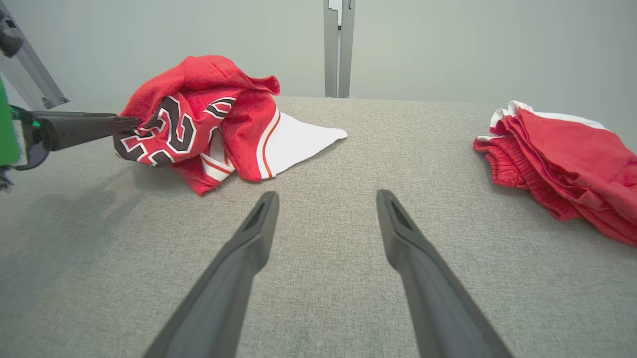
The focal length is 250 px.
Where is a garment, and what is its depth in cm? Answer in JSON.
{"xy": [215, 131], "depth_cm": 27.1}
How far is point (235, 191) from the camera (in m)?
0.266
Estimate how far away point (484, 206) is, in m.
0.248
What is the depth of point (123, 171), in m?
0.297
